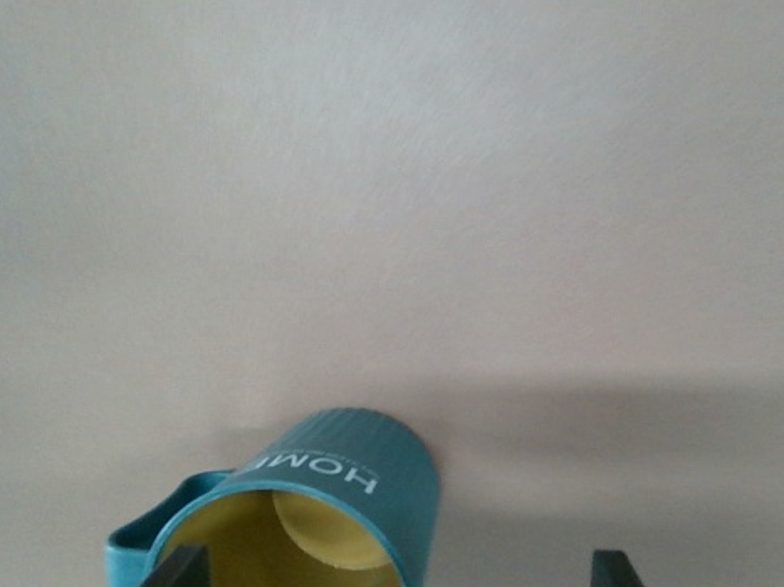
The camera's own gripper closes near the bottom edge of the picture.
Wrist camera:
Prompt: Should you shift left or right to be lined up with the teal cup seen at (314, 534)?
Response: Should be left.

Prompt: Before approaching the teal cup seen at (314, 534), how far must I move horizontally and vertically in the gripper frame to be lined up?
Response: Shift 4.8 centimetres to the left and 4.5 centimetres down.

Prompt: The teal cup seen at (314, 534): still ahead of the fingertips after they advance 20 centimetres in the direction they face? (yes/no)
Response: No

